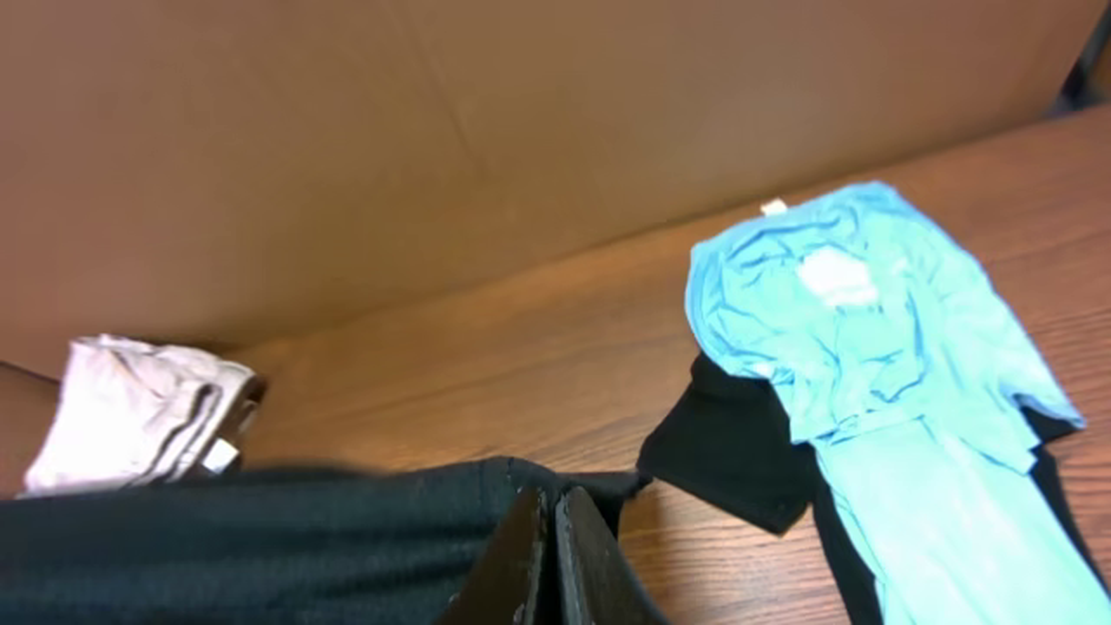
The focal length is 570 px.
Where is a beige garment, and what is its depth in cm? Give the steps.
Location: (131, 417)
Edges: (54, 417), (260, 401)
Span in pixels = √((260 − 54)² + (417 − 401)²) = 207 px
Actual span ≈ 27.4 cm
Distance from the camera = focal length × actual span ÷ span in pixels = 570 × 27.4 ÷ 207 = 75.4 cm
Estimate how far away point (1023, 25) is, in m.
0.57
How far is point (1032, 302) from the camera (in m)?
0.54
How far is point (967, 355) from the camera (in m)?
0.51
